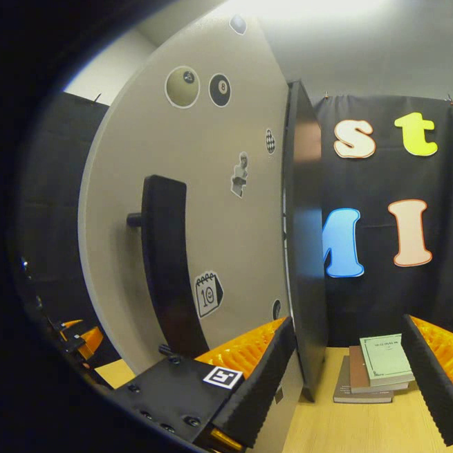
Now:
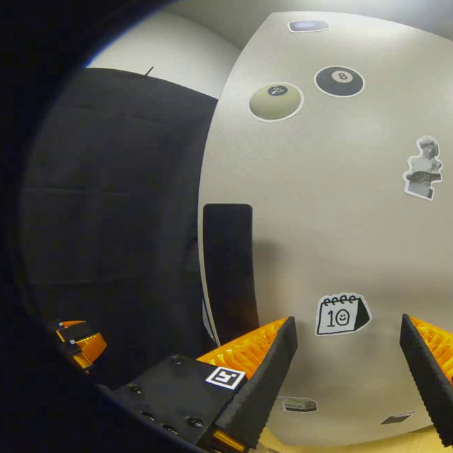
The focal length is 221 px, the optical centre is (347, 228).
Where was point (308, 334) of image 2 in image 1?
[197, 314]
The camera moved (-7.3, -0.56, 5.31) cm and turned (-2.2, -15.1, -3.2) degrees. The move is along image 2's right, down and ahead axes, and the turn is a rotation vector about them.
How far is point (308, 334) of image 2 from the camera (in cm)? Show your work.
Same point in image 1: (197, 314)
Lens distortion: too large to triangulate
Estimated depth ≈ 15.0 cm
